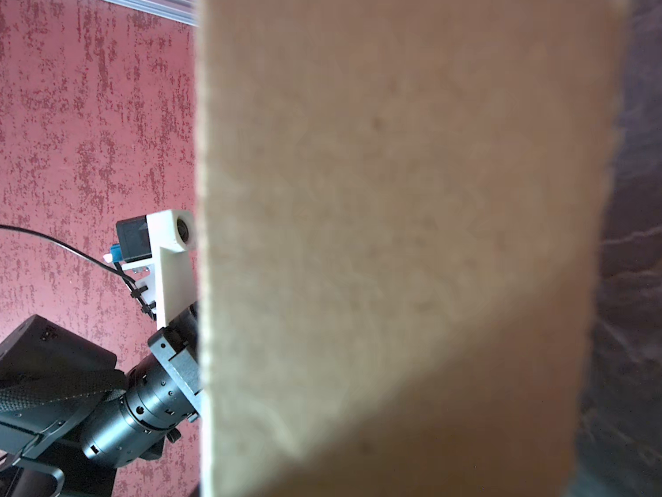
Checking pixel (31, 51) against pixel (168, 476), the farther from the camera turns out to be pixel (168, 476).
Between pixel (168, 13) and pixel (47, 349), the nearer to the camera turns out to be pixel (47, 349).
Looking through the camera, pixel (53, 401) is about 0.199 m away.
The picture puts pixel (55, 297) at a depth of 0.550 m.
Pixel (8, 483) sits 0.222 m from the camera.
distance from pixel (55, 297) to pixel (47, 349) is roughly 0.459 m
